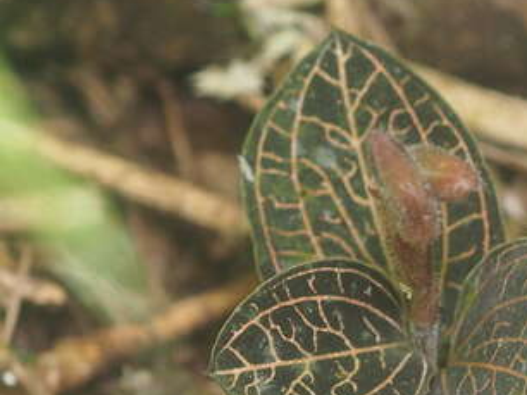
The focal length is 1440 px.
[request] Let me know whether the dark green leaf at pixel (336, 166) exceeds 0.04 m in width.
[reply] yes
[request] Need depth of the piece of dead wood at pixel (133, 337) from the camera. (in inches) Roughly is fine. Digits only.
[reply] 13
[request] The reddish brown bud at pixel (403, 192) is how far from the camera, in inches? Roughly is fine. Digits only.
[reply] 10
